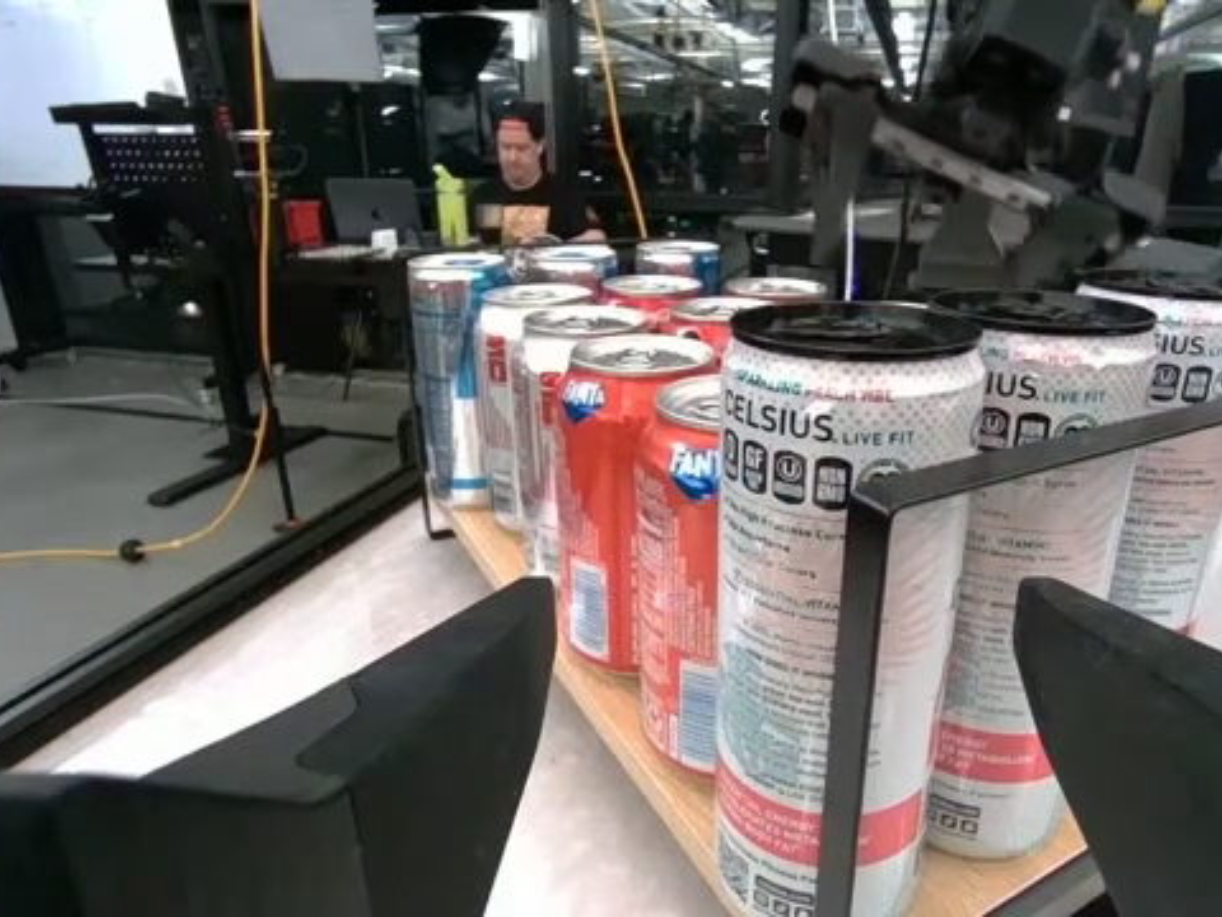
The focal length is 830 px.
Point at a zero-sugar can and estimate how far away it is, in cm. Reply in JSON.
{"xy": [678, 467], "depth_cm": 22.9}
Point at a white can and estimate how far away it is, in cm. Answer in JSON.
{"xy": [1067, 345], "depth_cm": 18.4}
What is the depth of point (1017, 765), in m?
0.222
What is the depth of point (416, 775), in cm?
6.7
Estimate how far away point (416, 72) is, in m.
3.238
